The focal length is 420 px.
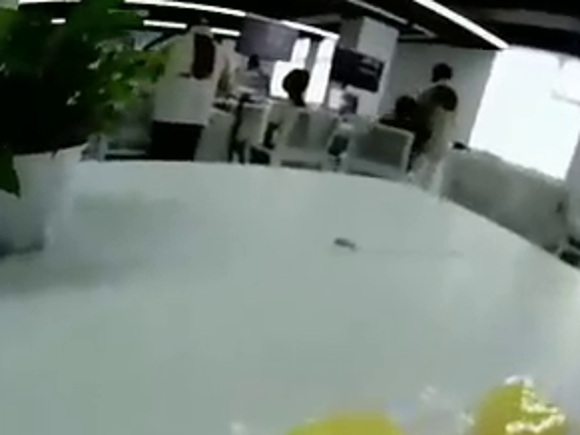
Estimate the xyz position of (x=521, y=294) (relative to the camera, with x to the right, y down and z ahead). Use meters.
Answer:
(0.389, 0.116, 0.628)

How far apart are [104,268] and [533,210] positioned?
1.24 m

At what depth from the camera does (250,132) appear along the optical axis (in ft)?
11.06

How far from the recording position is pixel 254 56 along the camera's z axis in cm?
332.9

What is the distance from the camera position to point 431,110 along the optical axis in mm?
3620

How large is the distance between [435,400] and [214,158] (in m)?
3.09

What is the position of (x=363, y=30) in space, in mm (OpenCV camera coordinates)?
(1021, -2933, 6028)

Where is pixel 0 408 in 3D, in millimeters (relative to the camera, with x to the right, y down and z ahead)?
(-216, 119, 231)

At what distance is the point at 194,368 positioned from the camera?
1.054 feet

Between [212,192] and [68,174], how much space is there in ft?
1.24

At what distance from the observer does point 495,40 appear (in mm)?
4833

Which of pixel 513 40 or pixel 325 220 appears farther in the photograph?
pixel 513 40

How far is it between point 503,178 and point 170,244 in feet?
3.67

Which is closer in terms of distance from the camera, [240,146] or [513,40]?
[240,146]

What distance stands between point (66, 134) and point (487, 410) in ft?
1.72

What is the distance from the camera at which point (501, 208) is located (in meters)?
1.26

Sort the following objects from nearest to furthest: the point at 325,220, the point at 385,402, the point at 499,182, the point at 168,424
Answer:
the point at 168,424
the point at 385,402
the point at 325,220
the point at 499,182

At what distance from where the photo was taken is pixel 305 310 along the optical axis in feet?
1.47

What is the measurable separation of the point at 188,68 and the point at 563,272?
2433mm

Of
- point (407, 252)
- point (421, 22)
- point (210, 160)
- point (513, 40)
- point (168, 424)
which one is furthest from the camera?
point (421, 22)

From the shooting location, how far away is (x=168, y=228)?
61.3 centimetres

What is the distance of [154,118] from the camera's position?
104.69 inches

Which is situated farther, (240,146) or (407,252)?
(240,146)
